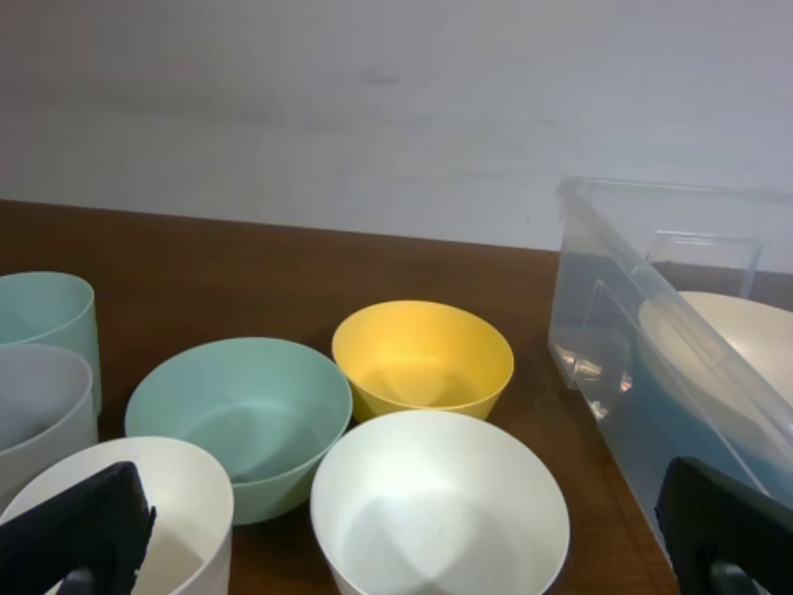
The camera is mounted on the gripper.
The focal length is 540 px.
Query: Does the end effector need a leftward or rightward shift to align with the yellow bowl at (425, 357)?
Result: right
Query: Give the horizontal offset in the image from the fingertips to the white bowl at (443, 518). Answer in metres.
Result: right 0.018
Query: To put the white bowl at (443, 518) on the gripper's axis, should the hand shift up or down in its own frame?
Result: down
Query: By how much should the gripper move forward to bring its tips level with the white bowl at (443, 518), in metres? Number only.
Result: 0.136
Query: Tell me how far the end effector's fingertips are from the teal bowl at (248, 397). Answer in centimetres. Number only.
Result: 27.5
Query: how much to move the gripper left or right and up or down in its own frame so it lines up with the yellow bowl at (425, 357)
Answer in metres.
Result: right 0.012, then down 0.148
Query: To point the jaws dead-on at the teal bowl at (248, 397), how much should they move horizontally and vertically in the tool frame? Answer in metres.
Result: left 0.105, then down 0.139
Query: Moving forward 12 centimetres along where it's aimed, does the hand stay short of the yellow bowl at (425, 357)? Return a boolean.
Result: True
